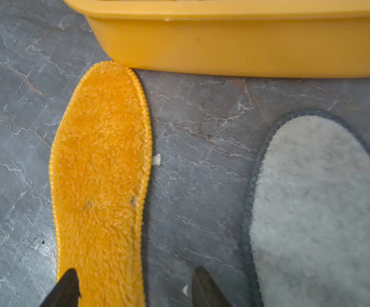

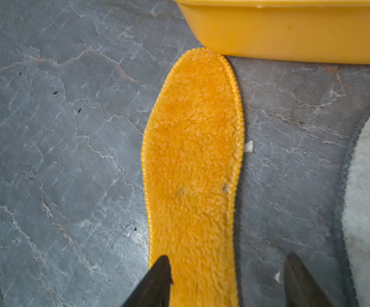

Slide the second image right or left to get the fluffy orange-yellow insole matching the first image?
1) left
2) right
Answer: 1
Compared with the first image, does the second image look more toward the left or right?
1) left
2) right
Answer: 1
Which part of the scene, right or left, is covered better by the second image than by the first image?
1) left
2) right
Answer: 1
